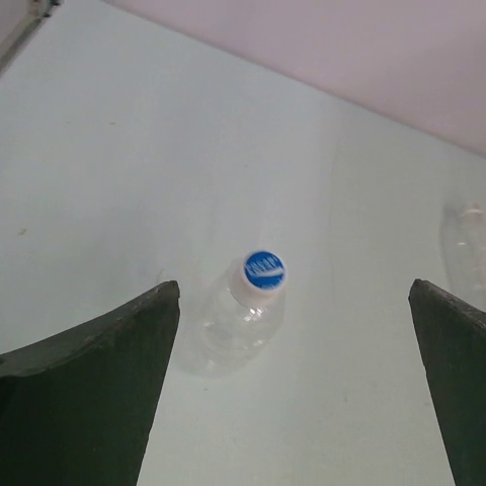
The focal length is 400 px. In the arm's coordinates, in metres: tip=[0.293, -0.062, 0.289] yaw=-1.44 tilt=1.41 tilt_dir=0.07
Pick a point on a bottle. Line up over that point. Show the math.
Bottle: at (242, 336)
Spot straight below the gripper: (199, 398)
Error right in the image ≈ 0.037 m
Error up in the image ≈ 0.064 m
Image right, in the arm's axes = (cos(yaw), sin(yaw)) = (cos(-1.44), sin(-1.44)) = (0.130, -0.991)
Image up, in the arm's axes = (-sin(yaw), cos(yaw)) = (0.991, 0.130)
Move = error right · image right + error up · image up = 0.037 · (0.130, -0.991) + 0.064 · (0.991, 0.130) = (0.068, -0.028) m
Goal = tip + move = (0.293, -0.062) + (0.068, -0.028) = (0.361, -0.090) m
Distance to move = √(0.068² + (-0.028)²) = 0.074 m
Lined up before the move (within 0.02 m)? 0.074 ≥ 0.02, so no
